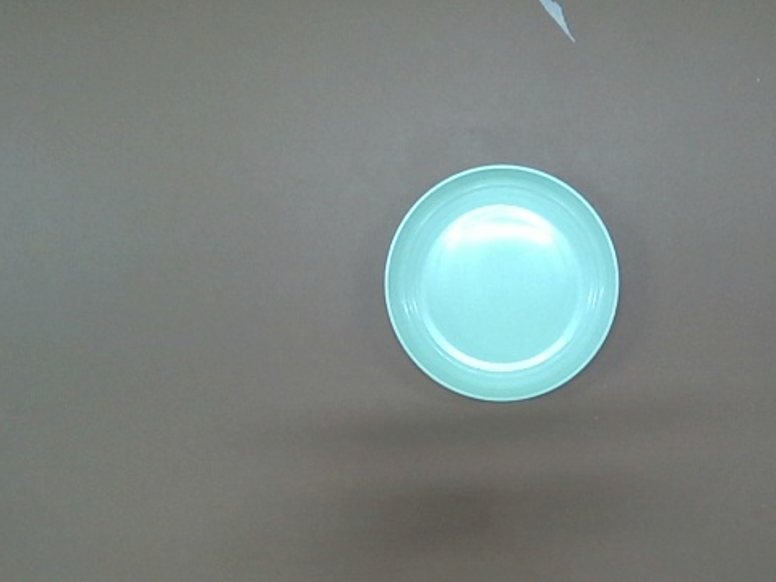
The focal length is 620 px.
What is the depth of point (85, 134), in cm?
53.6
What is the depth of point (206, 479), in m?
0.579
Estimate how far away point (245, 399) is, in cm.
56.8
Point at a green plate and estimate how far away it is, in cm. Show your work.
Pixel: (502, 283)
Endpoints: (501, 166), (501, 401)
Size in pixels = 401 − 166 = 235 px
Actual size ≈ 19.7 cm
Distance = focal length × actual size / size in pixels = 620 × 19.7 / 235 = 52.0 cm
